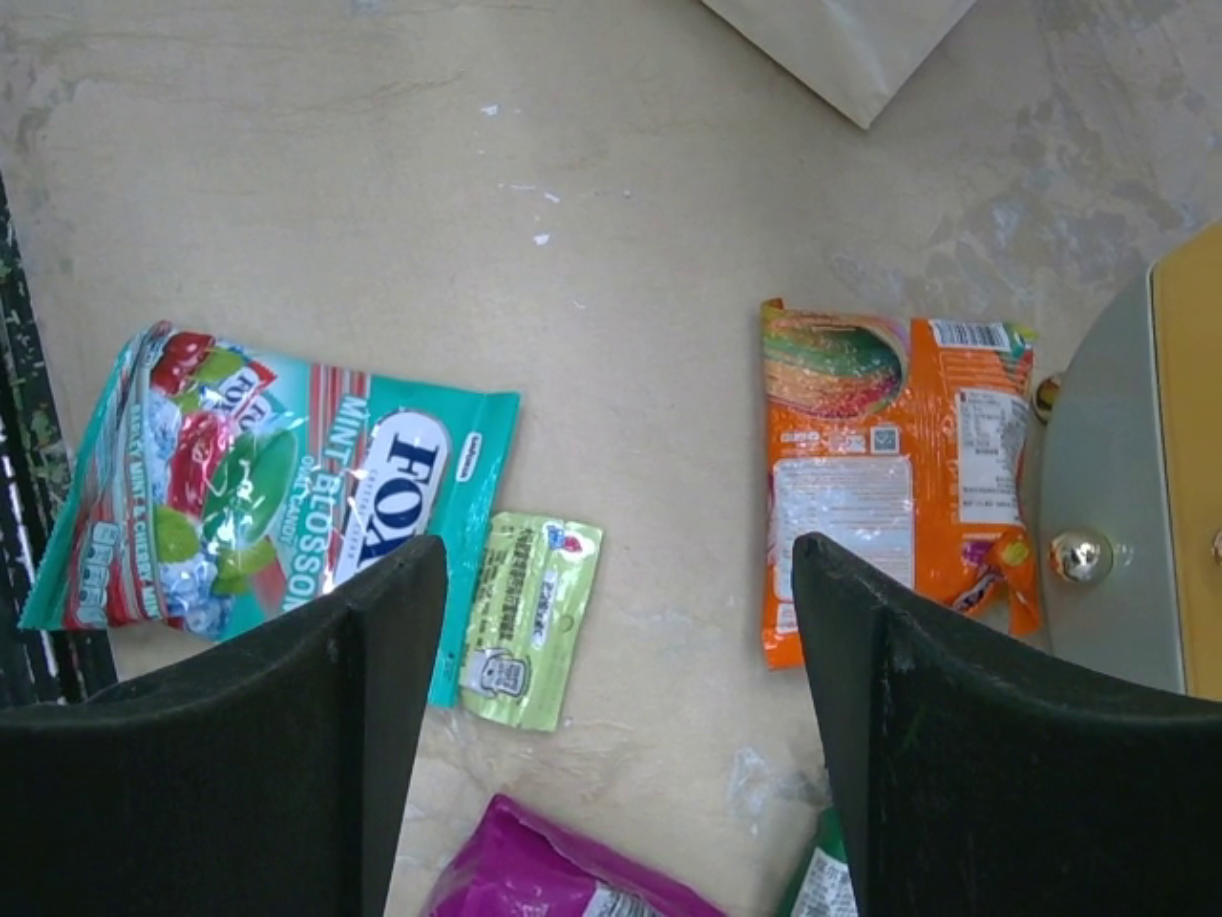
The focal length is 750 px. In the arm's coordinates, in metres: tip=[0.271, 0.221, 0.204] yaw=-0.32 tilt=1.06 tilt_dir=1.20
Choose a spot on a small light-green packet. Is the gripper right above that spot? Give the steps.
Small light-green packet: pixel (541, 558)
Going straight down, the gripper lands at: (586, 572)
Offset right in the picture: about -0.020 m
Offset up in the picture: about 0.006 m
Picture right, in the arm's axes = (cos(yaw), sin(yaw)) = (cos(-0.32), sin(-0.32)) = (0.949, -0.315)
Picture up, in the arm's axes = (-sin(yaw), cos(yaw)) = (0.315, 0.949)
Move = offset right * picture right + offset up * picture up = -0.020 * (0.949, -0.315) + 0.006 * (0.315, 0.949) = (-0.017, 0.012) m
New position = tip + move = (0.271, 0.221) + (-0.017, 0.012) = (0.254, 0.233) m
Length of the move = sqrt((-0.017)^2 + 0.012^2) = 0.021 m
Lined up (within 0.02 m)? 0.021 >= 0.02, so no
